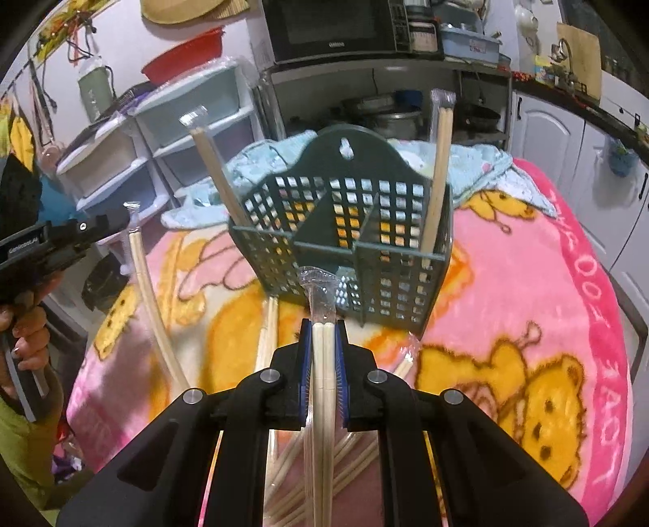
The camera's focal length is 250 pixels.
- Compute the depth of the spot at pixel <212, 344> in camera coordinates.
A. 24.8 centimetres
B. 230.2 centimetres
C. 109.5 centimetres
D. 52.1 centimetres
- A.
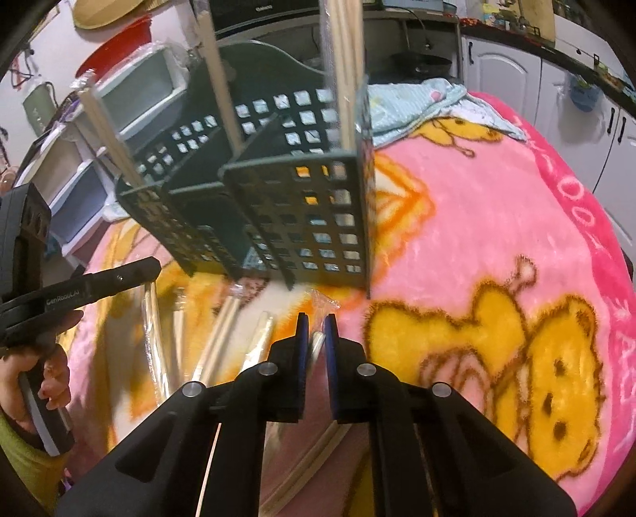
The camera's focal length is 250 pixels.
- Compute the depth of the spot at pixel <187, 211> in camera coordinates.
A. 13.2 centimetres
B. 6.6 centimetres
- A.
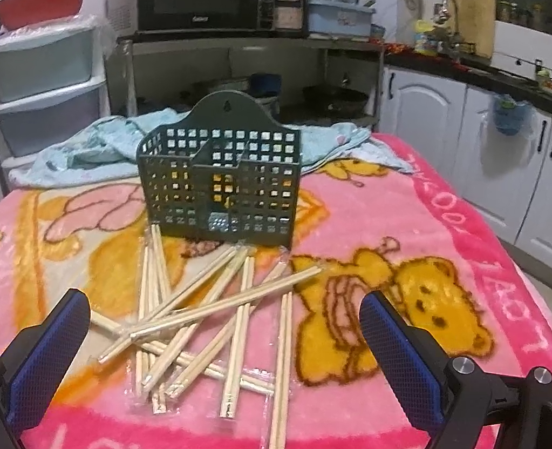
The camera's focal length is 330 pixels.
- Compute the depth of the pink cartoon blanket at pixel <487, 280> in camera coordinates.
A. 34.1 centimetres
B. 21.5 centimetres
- A.
